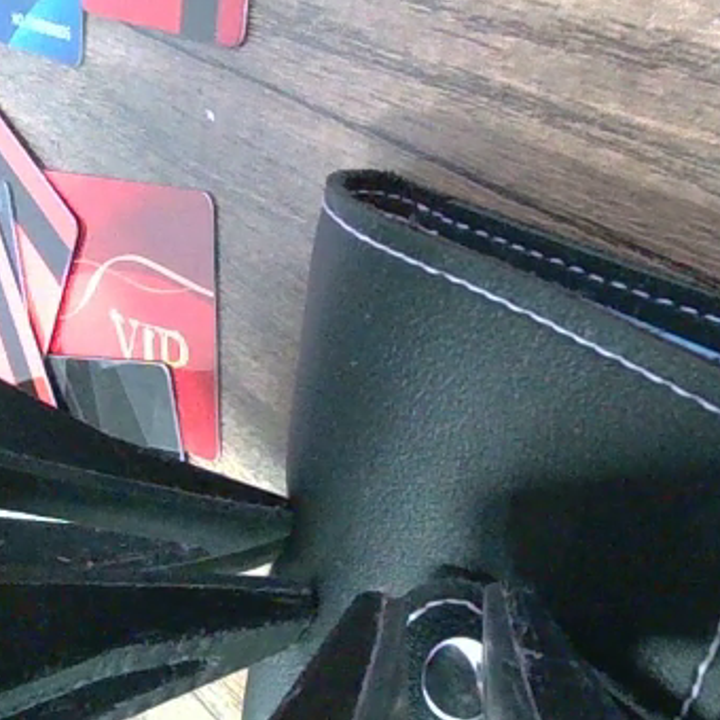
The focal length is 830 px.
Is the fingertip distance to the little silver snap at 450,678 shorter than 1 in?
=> Yes.
